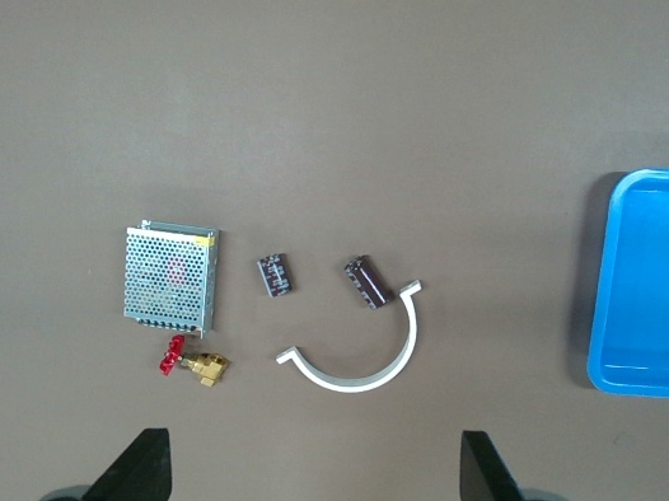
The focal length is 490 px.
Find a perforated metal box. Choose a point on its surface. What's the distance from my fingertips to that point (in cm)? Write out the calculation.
Where the fingertips would meet: at (315, 457), depth ~ 16.4 cm
Perforated metal box: at (171, 262), depth ~ 58.2 cm
Forward = object depth - fingertip depth = 58.2 - 16.4 = 41.8 cm
Right of the fingertips ~ -19.7 cm
Down from the fingertips ~ -7.2 cm
Straight-line distance = sqrt(forward**2 + right**2 + down**2) = sqrt(41.8**2 + (-19.7)**2 + (-7.2)**2) = 46.8 cm
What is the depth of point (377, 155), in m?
0.579
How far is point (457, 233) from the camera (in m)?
0.590
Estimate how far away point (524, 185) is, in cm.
57.5
